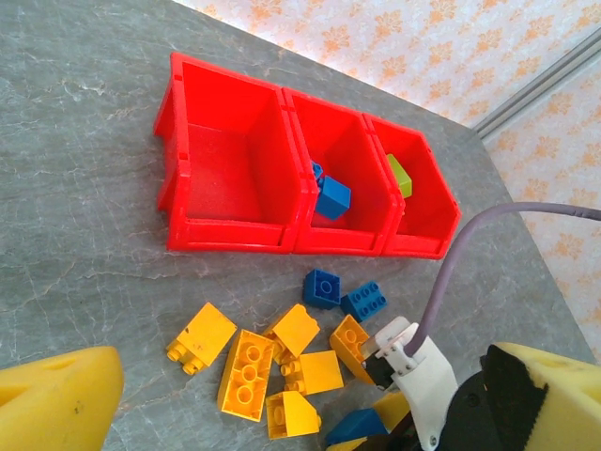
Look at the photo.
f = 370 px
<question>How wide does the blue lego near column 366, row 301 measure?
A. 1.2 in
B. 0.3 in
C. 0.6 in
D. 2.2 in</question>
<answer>A.</answer>
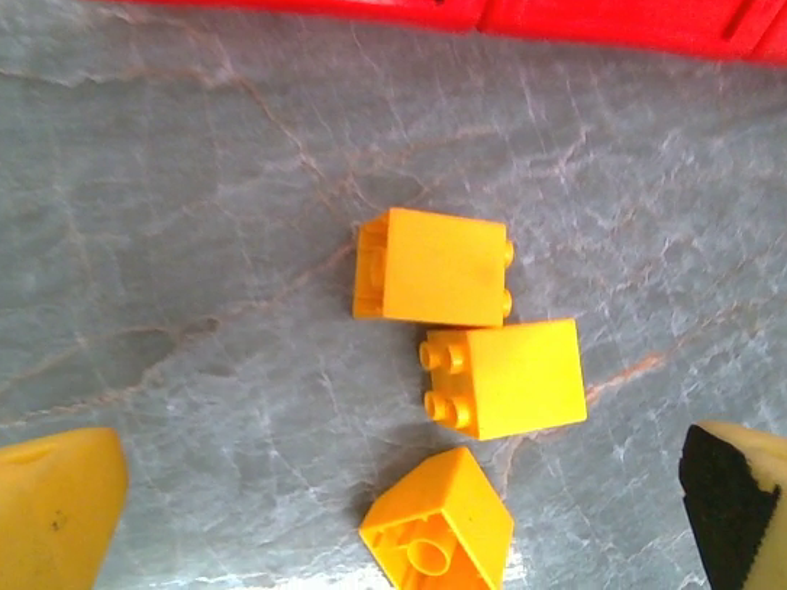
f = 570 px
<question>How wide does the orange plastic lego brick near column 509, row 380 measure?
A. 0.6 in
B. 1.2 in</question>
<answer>B.</answer>
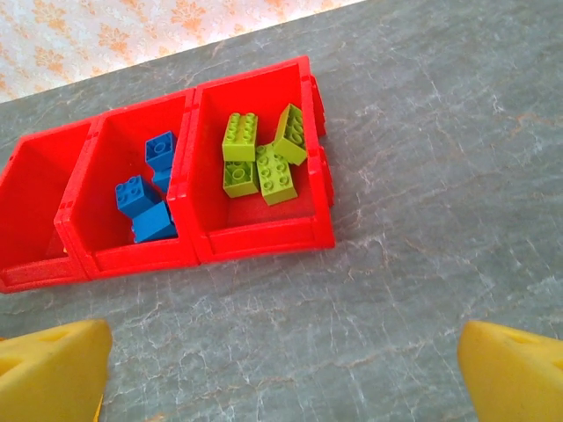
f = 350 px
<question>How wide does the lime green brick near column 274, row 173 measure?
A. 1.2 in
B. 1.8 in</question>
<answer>A.</answer>
